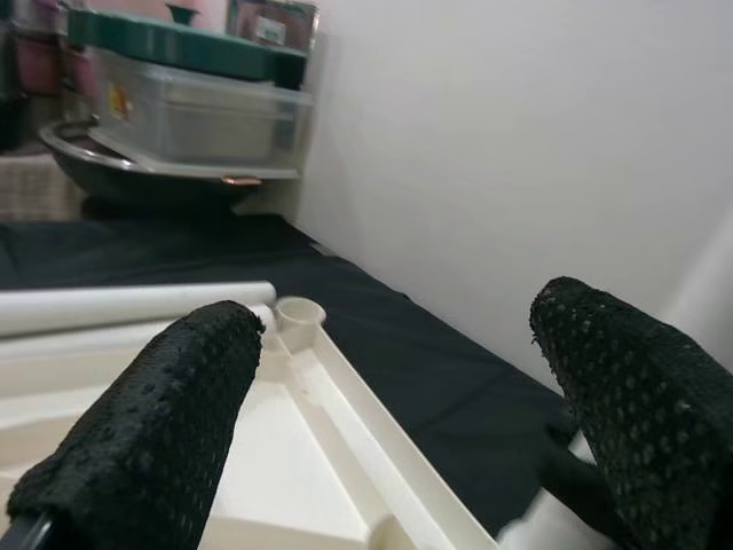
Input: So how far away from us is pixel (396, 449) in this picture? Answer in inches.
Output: Close to 16.5 in.
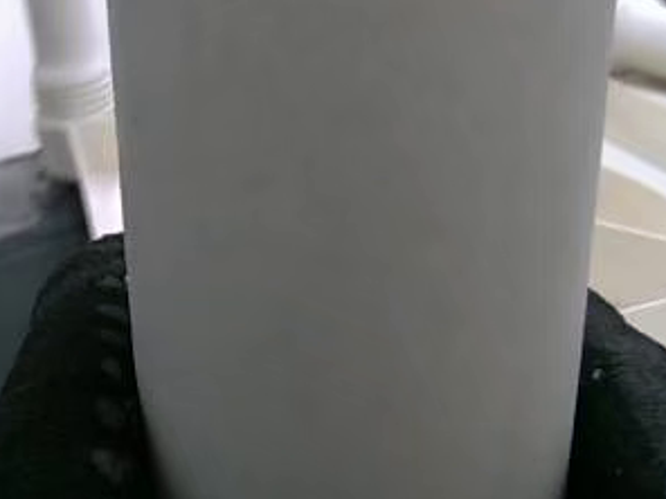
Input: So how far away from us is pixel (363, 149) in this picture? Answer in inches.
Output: Close to 2.1 in.
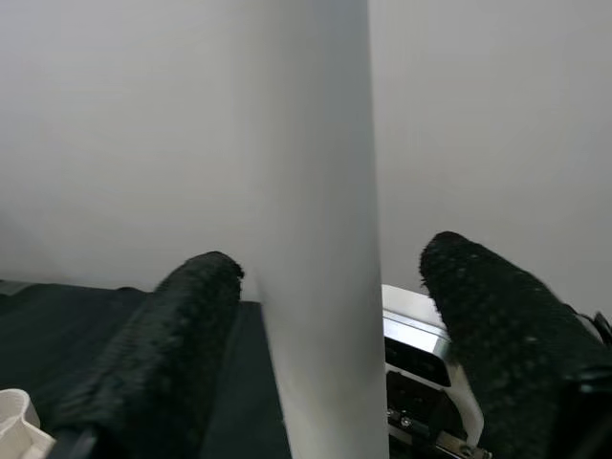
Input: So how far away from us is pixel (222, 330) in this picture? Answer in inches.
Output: Close to 3.2 in.
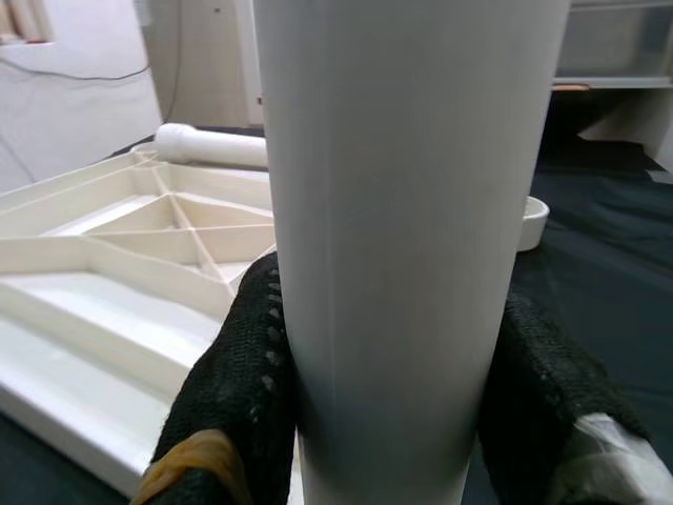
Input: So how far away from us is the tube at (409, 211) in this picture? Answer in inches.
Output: Close to 2.0 in.
